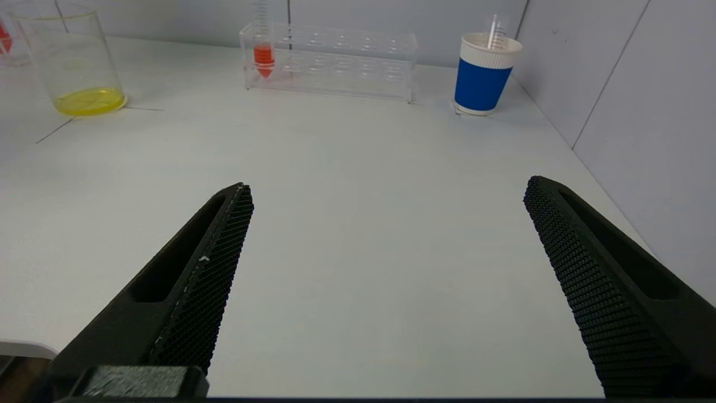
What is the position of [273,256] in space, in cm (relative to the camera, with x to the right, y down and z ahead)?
(-6.7, 3.9, 27.9)

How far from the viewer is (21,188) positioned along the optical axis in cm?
31.6

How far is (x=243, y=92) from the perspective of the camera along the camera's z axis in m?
0.506

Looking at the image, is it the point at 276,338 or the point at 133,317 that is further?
the point at 276,338

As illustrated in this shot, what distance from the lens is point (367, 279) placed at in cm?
26.9

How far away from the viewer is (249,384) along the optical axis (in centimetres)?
20.4

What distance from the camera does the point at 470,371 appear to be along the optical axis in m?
0.220

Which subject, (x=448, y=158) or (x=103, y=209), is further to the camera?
(x=448, y=158)

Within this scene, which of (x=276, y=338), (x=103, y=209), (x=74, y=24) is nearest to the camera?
(x=276, y=338)

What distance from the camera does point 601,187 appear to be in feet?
1.284

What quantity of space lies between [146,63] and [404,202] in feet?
1.586

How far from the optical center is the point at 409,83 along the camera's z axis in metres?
0.524

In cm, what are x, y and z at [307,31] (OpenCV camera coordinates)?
(-9.4, -30.9, 64.0)

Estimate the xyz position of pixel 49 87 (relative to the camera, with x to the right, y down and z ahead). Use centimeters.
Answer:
(-34.4, -13.2, 40.0)

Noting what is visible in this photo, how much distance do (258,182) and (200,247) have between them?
0.265 meters

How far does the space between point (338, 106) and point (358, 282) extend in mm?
298

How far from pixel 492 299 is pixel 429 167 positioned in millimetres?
170

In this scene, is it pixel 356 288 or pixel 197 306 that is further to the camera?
pixel 356 288

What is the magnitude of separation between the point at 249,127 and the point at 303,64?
0.213m

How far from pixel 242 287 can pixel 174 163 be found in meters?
0.178

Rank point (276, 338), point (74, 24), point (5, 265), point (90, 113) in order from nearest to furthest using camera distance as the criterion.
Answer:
1. point (276, 338)
2. point (5, 265)
3. point (74, 24)
4. point (90, 113)

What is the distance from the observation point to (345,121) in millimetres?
460

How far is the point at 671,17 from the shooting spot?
0.320m
